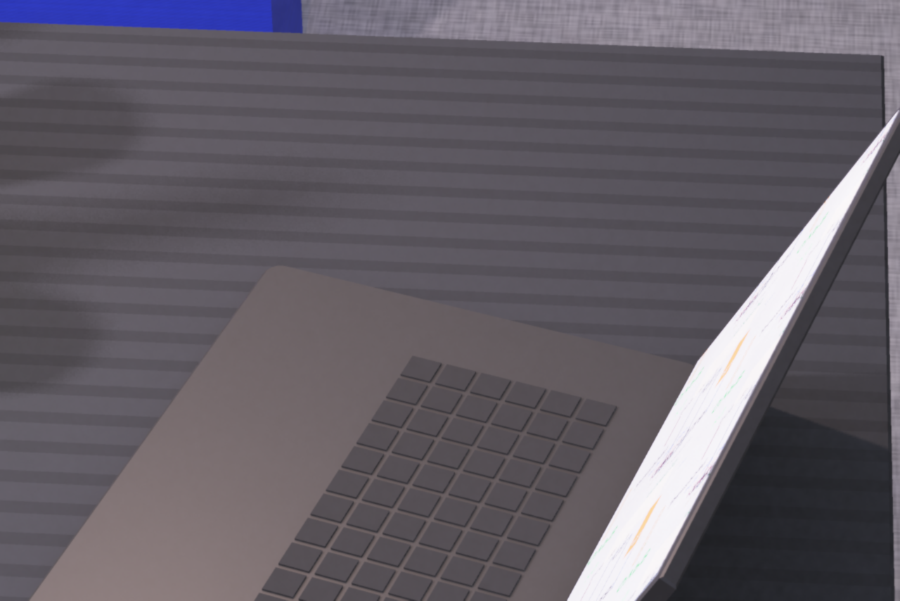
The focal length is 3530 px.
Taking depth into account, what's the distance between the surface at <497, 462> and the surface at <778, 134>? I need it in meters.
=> 0.33
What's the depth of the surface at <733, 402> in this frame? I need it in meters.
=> 1.52
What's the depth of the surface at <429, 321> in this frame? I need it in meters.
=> 1.83
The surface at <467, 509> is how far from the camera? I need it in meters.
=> 1.71
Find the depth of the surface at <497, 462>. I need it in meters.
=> 1.74
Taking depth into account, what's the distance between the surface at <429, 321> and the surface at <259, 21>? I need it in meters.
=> 1.55
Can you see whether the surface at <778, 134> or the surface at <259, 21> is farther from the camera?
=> surface at <259, 21>
